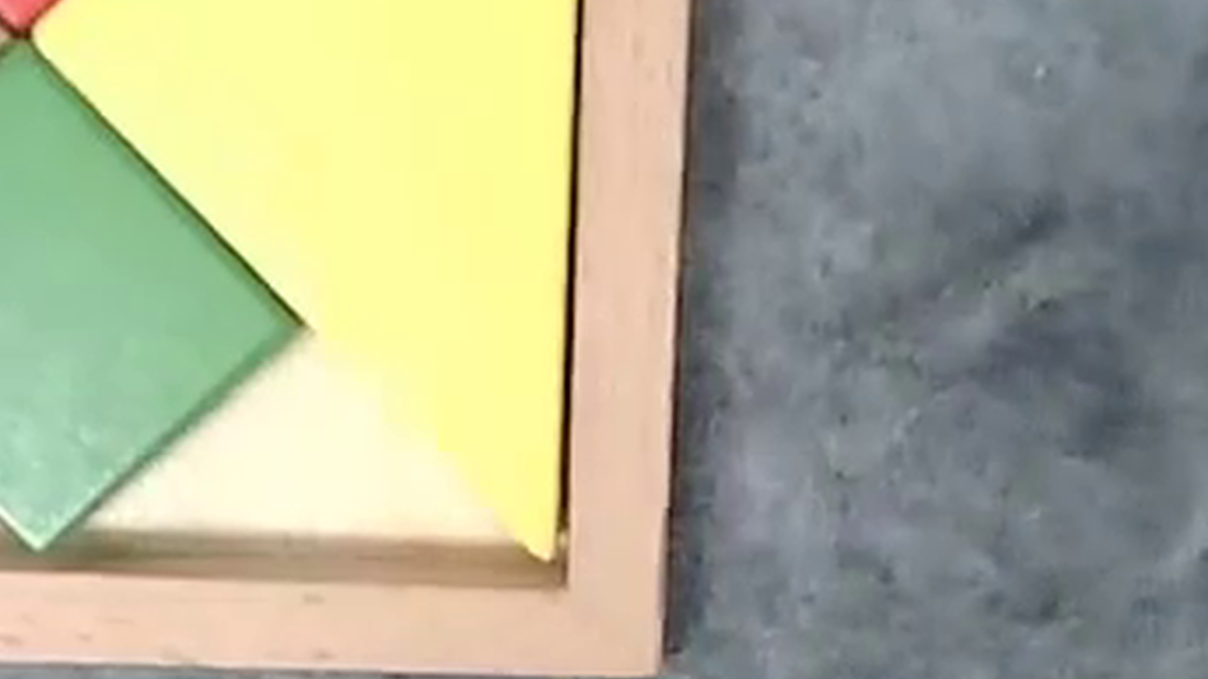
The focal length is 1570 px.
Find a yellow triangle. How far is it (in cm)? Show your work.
Position in the image: (327, 36)
Edge pixels: (90, 95), (573, 112)
Size in the image = √((573 - 90)² + (112 - 95)²) = 483 px
True size ≈ 4.4 cm
Distance from the camera = focal length · true size / size in the image = 1570 · 4.4 / 483 = 14.3 cm
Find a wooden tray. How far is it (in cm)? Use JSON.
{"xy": [295, 540], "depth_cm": 16.7}
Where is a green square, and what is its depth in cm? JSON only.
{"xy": [8, 281], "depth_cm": 15.2}
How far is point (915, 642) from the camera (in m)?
0.18
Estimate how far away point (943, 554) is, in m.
0.17
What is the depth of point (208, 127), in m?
0.15
